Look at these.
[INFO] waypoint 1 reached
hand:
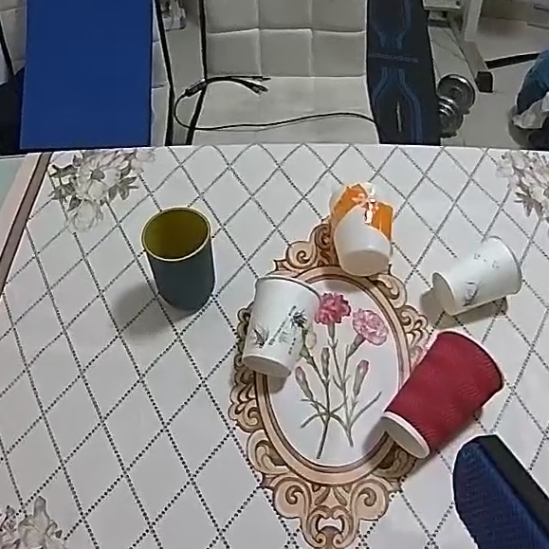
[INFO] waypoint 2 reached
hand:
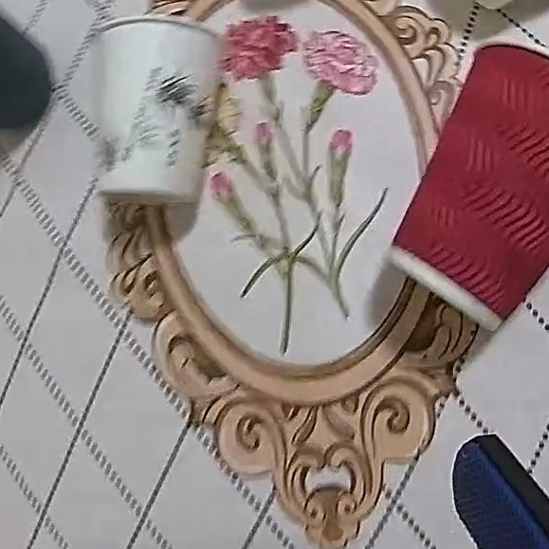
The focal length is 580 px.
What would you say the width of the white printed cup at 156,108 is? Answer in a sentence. Side to side, the width of the white printed cup at 156,108 is about 5.7 cm.
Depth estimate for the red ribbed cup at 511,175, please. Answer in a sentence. The z-distance from the camera to the red ribbed cup at 511,175 is 20.9 cm.
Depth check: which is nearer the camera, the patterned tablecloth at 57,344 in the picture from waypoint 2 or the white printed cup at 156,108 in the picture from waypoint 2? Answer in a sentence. From the camera's viewpoint, the closer of the patterned tablecloth at 57,344 in the picture from waypoint 2 and the white printed cup at 156,108 in the picture from waypoint 2 is the white printed cup.
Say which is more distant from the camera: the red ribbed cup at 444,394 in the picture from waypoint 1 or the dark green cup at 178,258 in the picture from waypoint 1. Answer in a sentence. Depth comparison of the red ribbed cup at 444,394 in the picture from waypoint 1 and the dark green cup at 178,258 in the picture from waypoint 1: the farther is the dark green cup.
